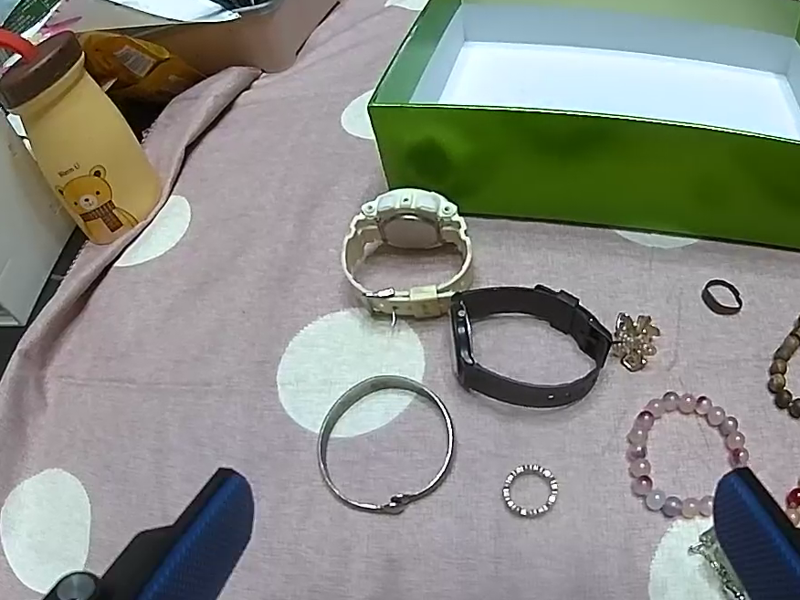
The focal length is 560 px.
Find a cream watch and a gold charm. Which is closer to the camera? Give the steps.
Cream watch: pixel (403, 254), depth: about 29.9 cm
Gold charm: pixel (633, 339), depth: about 24.5 cm
Comparison: 24.5 < 29.9
Closer to the camera: gold charm
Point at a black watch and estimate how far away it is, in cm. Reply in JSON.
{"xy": [527, 348], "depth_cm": 26.2}
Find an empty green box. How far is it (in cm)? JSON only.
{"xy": [626, 172], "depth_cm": 26.6}
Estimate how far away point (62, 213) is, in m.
0.330
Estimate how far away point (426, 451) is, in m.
0.235
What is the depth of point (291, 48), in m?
0.436
